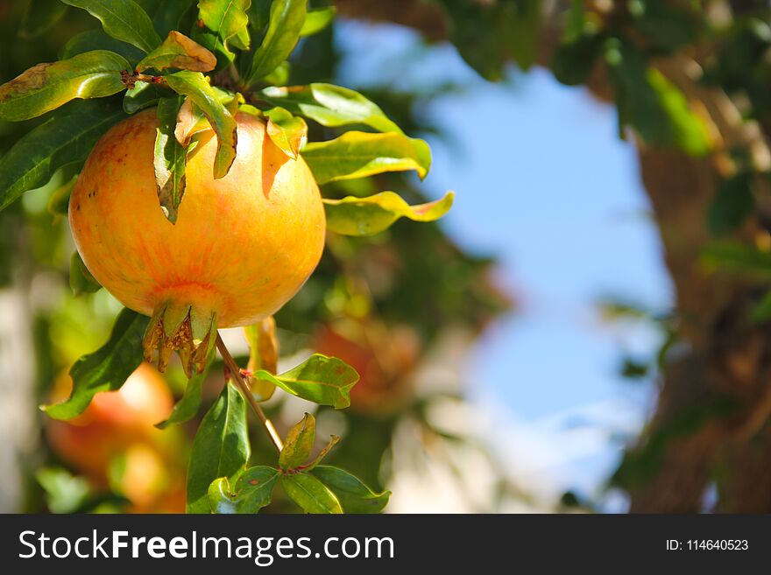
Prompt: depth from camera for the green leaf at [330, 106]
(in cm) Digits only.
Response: 48.1

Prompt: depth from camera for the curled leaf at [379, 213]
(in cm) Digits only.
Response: 48.2

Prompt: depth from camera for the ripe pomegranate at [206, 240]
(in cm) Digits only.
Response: 41.9

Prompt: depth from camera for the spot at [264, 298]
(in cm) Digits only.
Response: 43.8

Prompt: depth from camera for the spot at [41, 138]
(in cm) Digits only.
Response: 43.9

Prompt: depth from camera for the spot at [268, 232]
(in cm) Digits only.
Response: 42.5

